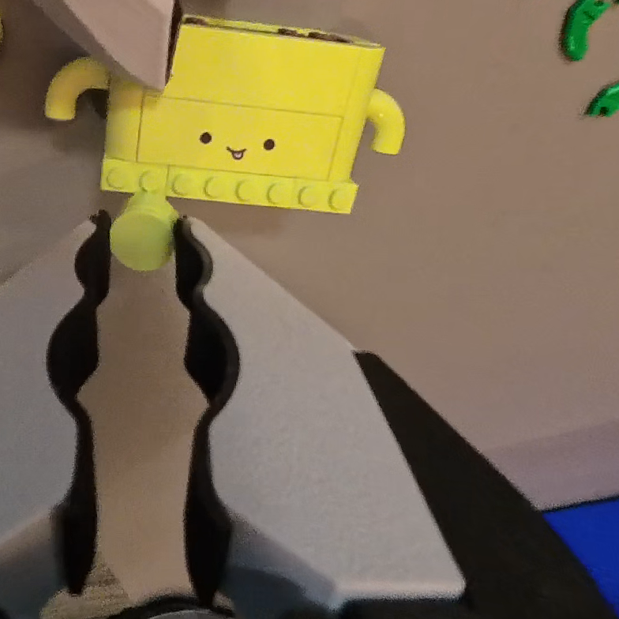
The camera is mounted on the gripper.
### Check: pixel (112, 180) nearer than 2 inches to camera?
No.

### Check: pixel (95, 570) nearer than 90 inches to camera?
Yes.

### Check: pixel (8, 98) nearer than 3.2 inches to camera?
No.

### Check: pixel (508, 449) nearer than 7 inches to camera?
No.

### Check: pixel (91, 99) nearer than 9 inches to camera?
Yes.

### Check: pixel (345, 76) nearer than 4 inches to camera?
No.

